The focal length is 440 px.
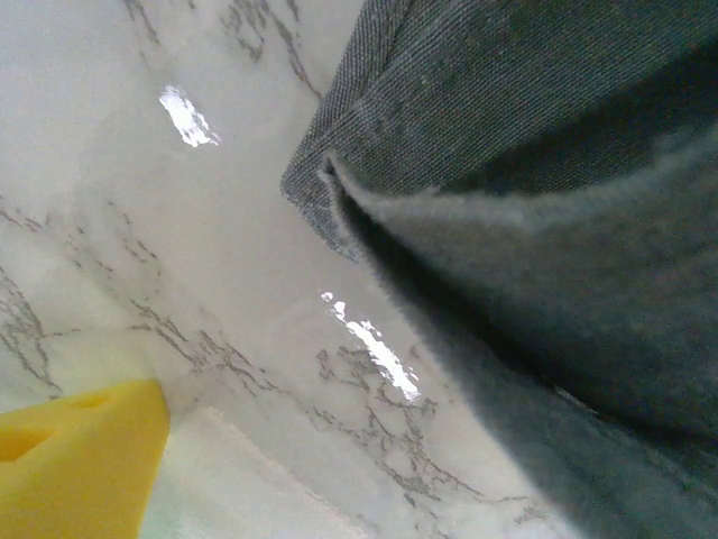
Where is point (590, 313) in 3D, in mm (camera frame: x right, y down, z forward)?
(36, 7, 68)

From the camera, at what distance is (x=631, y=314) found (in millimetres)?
67

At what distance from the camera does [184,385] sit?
0.09 m

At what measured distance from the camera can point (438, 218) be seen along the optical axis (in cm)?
6.3

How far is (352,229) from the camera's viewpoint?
0.06 m

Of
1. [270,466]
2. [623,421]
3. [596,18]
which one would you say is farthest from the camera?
[270,466]

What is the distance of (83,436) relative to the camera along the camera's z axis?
2.72 inches

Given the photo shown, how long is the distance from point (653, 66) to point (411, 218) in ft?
0.12

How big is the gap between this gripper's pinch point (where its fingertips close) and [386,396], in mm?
7

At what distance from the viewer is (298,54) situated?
60mm

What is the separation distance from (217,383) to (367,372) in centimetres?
3.1

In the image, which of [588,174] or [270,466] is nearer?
[588,174]

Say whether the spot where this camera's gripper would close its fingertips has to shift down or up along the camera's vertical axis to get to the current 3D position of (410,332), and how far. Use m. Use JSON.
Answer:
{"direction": "up", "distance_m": 0.017}

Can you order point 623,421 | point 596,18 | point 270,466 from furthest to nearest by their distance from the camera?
1. point 270,466
2. point 623,421
3. point 596,18

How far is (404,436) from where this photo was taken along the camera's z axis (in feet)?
0.32

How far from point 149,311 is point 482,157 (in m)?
0.06

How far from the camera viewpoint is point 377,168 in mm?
63

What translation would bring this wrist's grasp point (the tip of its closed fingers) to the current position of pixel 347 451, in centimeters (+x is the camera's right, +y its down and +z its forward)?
(-0.3, 1.2, 0.4)

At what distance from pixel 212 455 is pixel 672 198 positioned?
101 mm

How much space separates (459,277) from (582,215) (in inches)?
0.76

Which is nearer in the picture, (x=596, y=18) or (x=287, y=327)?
(x=596, y=18)

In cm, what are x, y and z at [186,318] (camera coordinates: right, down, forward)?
(-3.2, 0.9, 8.2)

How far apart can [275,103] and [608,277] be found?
56mm

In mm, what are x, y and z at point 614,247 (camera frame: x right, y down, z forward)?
(37, -3, 64)

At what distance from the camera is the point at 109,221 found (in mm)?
72

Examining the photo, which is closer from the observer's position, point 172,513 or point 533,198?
point 533,198

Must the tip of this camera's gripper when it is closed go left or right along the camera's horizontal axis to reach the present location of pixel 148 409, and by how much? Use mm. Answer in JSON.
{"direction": "left", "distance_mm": 43}
